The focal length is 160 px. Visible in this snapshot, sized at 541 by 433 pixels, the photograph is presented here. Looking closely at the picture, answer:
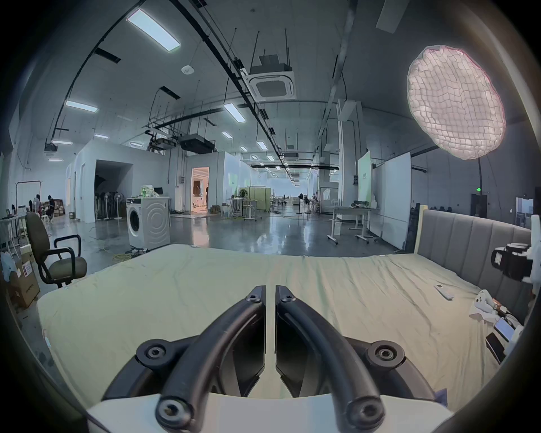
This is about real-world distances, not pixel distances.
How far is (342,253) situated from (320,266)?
185.0cm

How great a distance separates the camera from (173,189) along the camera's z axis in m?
6.560

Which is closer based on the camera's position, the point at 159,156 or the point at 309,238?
the point at 309,238

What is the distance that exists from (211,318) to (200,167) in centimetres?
786.3

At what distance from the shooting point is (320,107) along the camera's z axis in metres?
5.523

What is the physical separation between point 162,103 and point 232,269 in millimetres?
7661

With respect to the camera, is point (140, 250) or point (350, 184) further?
point (350, 184)

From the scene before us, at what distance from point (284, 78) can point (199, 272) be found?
11.459ft

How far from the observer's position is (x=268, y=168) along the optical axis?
7441 mm

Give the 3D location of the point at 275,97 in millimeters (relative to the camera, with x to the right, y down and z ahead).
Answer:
(126, -2804, 3089)

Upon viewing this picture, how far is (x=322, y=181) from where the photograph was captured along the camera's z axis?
6955 millimetres

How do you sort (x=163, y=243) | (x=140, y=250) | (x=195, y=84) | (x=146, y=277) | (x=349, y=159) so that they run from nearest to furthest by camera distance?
(x=146, y=277) < (x=140, y=250) < (x=163, y=243) < (x=195, y=84) < (x=349, y=159)

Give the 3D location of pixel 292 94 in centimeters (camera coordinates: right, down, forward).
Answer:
(50.1, -278.8, 295.6)

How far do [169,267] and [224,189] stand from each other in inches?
257.60

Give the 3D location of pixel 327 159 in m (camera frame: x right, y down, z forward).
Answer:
(2.690, -2.731, 7.031)

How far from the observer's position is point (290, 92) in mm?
2853

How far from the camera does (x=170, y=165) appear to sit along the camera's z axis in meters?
6.522

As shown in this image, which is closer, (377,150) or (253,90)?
(253,90)

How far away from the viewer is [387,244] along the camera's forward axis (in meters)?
2.806

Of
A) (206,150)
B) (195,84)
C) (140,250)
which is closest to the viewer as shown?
(140,250)

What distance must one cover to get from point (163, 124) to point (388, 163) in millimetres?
7244

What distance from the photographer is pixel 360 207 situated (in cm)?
307.8

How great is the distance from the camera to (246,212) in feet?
19.373
